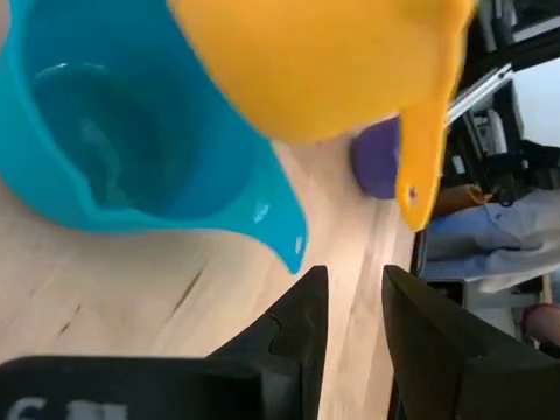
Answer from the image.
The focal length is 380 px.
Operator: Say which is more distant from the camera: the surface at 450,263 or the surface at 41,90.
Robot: The surface at 450,263, it's more distant.
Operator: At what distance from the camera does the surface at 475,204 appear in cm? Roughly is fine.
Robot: It's roughly 98 centimeters from the lens.
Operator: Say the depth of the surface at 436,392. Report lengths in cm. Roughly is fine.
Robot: I'd say 7 centimeters.
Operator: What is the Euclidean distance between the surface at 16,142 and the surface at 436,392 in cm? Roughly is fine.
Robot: Somewhere around 12 centimeters.
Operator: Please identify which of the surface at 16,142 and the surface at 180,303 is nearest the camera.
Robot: The surface at 16,142, by the look of it.
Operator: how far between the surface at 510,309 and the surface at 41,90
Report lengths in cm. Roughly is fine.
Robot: I get 321 centimeters.
